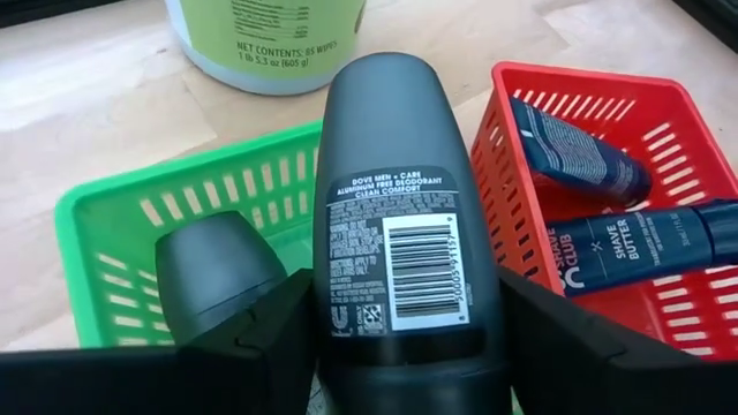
To land the fingertips on the dark grey oval bottle at (404, 219), translate the gripper 0.1 inches to the left, 1.0 inches up and 0.8 inches back.
To land the fingertips on the green tray at (105, 219), translate the gripper 3.8 inches to the left, 0.5 inches up and 0.5 inches forward.
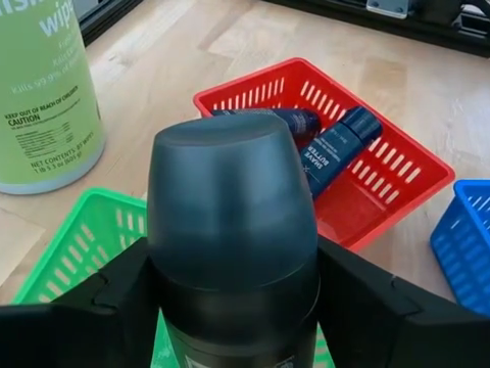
To land the fingertips on the green tray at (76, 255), translate the gripper 3.4 inches to the left, 1.8 inches down and 2.7 inches forward.
To land the fingertips on the dark grey oval bottle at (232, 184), translate the gripper 0.2 inches to the left, 1.2 inches up and 1.1 inches back.
